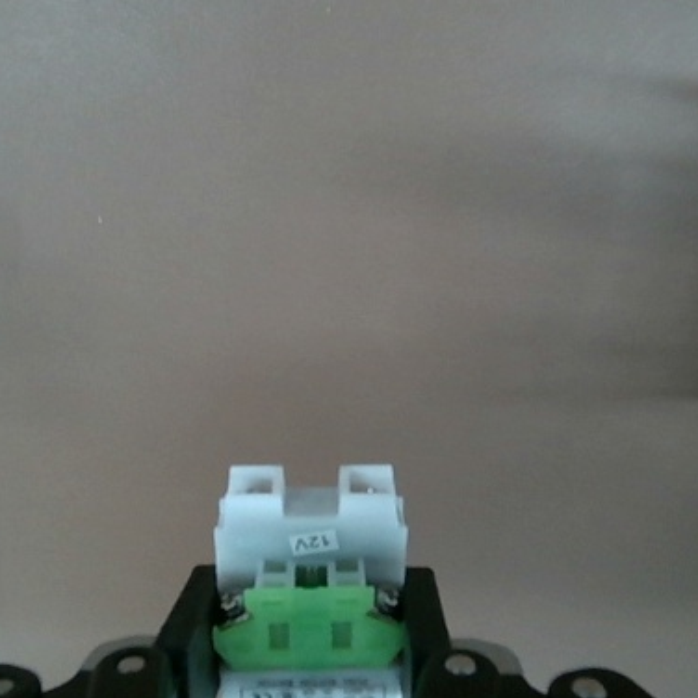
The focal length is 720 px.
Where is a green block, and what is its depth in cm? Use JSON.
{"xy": [307, 630], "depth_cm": 13.5}
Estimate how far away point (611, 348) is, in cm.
40.4
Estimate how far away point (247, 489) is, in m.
0.142
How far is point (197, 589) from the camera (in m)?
0.148
